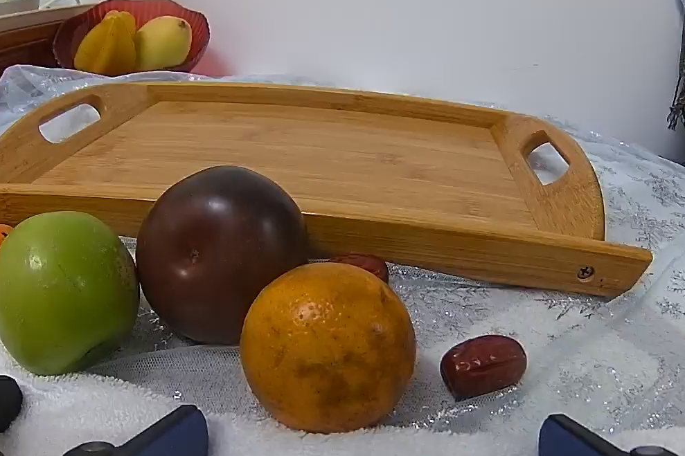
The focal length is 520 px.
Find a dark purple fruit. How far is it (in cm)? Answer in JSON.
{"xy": [223, 232], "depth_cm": 16.3}
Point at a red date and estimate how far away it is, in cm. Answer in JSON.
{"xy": [488, 364], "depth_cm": 16.8}
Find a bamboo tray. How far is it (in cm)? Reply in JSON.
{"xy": [435, 185], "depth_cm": 29.5}
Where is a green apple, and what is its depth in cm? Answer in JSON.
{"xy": [65, 292], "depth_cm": 14.3}
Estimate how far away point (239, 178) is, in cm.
17.4
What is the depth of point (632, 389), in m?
0.18
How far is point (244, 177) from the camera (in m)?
0.17
